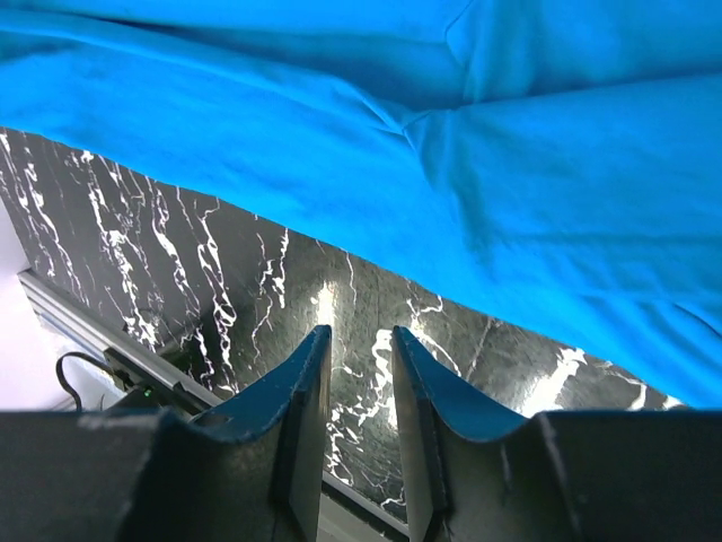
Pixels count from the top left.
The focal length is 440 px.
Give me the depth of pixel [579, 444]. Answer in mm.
About 32 mm.

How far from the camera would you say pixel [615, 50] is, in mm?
That's 143 mm.

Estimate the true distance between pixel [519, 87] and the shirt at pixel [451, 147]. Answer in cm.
My estimate is 3 cm.

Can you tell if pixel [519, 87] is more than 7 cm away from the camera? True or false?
true

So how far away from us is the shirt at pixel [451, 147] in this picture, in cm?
It's about 17 cm away.

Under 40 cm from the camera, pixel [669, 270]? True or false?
true

